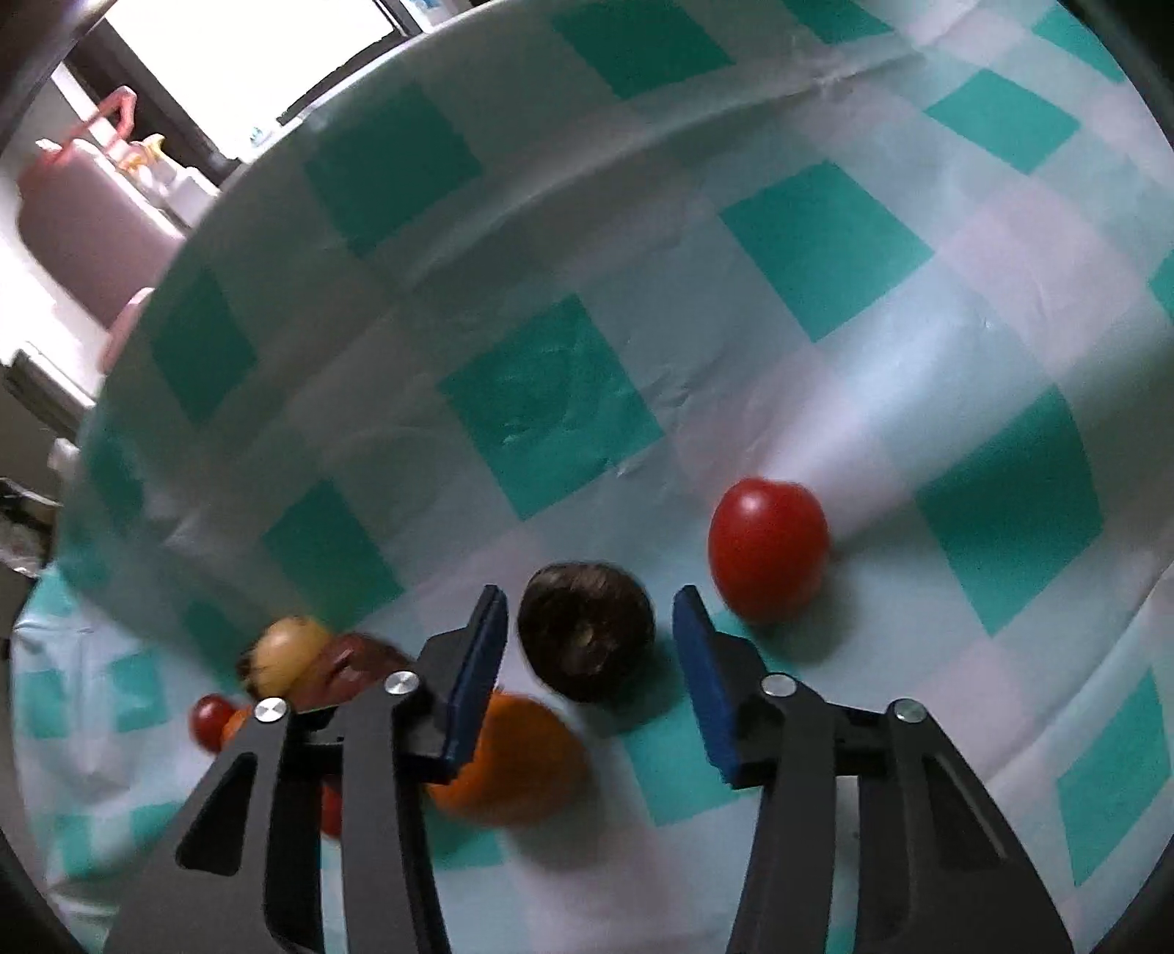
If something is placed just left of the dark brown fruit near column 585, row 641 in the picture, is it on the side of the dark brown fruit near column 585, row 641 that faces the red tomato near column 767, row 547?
No.
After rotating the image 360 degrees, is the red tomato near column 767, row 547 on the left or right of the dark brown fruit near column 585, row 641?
Right.
